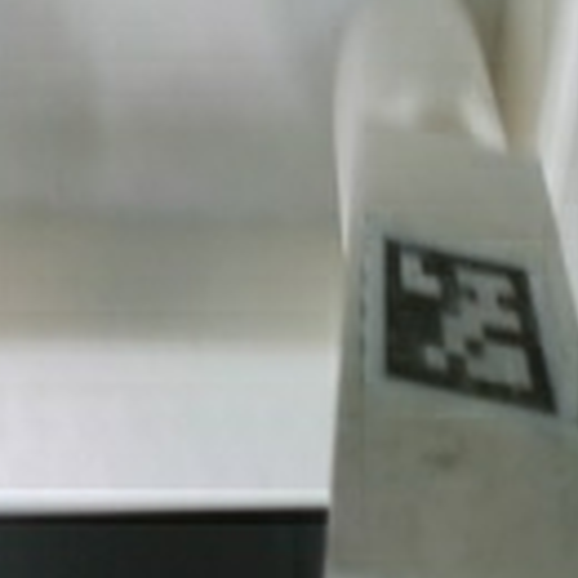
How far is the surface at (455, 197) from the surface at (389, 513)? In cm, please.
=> roughly 4.5 cm
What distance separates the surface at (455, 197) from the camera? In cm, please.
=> Looks like 10.5 cm.
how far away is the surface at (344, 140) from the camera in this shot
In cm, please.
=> Estimated at 13.8 cm.
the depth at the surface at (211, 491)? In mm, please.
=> The camera is 157 mm from the surface at (211, 491).
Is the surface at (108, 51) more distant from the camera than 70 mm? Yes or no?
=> Yes
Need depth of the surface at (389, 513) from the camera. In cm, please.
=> 6.8 cm, roughly.
